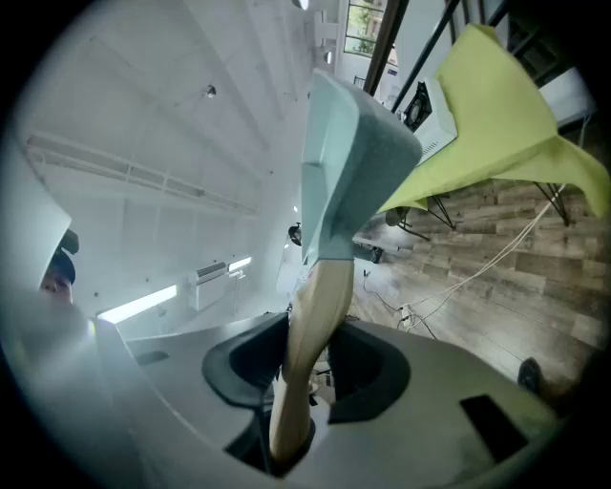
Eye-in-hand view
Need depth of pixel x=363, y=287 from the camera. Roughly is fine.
about 2.50 m
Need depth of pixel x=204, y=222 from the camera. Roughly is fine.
about 2.80 m
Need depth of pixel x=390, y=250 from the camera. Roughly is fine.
about 1.91 m
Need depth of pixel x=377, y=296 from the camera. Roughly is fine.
about 1.92 m
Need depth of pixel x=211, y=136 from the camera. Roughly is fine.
about 2.26 m
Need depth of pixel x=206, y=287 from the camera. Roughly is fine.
about 2.44 m
